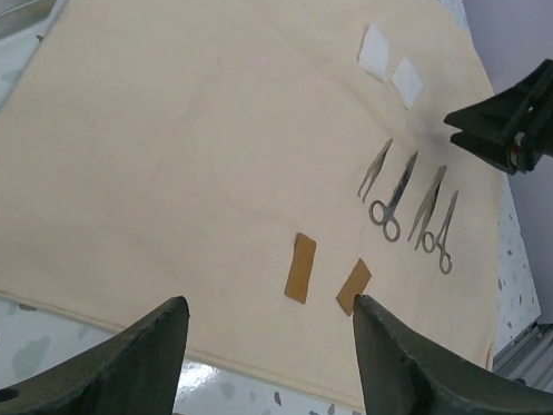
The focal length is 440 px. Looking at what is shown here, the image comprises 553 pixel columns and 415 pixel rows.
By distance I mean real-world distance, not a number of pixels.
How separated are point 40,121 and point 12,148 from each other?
0.024 meters

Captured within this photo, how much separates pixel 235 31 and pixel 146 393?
1.155ft

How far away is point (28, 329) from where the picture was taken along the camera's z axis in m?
0.246

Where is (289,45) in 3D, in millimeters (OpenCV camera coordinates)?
(14, -160, 435)

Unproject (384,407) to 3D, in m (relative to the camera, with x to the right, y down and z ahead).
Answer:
(0.026, 0.048, 0.100)

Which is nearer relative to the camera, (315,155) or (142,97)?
(142,97)

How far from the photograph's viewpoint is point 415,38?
0.608 m

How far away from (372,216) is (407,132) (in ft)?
0.468

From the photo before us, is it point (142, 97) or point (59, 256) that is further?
point (142, 97)

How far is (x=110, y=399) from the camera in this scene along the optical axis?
82 millimetres

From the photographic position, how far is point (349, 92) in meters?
0.482

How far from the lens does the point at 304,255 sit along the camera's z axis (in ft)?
1.273

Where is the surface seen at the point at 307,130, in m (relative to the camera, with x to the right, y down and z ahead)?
(0.031, -0.074, 0.426)

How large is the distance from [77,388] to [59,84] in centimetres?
26.0

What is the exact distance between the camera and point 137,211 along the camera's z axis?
300 millimetres

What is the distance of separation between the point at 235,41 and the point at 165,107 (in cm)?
10.3

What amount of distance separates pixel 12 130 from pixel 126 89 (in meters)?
0.081

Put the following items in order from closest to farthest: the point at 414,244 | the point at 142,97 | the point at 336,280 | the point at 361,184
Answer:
the point at 142,97 < the point at 336,280 < the point at 361,184 < the point at 414,244

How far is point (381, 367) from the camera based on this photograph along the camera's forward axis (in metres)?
0.104

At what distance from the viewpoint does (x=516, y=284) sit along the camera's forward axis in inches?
26.47

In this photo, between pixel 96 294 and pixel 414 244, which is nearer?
pixel 96 294

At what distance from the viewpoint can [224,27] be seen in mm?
385

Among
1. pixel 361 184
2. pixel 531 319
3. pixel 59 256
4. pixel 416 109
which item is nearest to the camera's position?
pixel 59 256
